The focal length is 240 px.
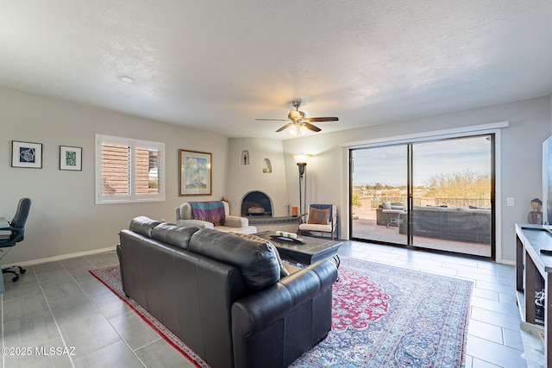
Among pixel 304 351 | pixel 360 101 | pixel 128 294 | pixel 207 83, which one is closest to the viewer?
pixel 304 351

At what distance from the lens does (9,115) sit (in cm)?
348

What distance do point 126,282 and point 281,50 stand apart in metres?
2.88

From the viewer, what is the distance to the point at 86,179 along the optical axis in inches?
164

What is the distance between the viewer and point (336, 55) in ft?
7.98

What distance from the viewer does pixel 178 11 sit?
6.04ft

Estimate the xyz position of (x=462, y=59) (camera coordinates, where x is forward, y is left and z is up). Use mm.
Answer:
(2488, -1928, 1283)

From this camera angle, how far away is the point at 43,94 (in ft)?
11.9

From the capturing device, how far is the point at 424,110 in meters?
4.15

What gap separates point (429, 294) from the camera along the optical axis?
2707 millimetres

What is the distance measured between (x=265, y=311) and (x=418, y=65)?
2867mm

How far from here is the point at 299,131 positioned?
384cm

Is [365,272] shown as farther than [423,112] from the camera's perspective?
No

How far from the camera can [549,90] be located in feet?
10.7

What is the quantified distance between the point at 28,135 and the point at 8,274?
1.98 m

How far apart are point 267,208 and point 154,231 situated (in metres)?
4.55

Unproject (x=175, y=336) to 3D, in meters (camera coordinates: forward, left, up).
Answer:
(1.94, 0.81, -1.23)

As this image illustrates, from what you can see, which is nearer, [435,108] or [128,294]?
[128,294]

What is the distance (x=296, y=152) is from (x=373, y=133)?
208 centimetres

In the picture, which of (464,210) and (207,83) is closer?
(207,83)

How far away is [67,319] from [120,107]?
130 inches

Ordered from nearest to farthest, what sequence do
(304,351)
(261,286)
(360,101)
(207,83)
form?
(261,286) → (304,351) → (207,83) → (360,101)

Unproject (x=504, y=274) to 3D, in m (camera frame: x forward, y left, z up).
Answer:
(3.33, -3.15, -1.25)
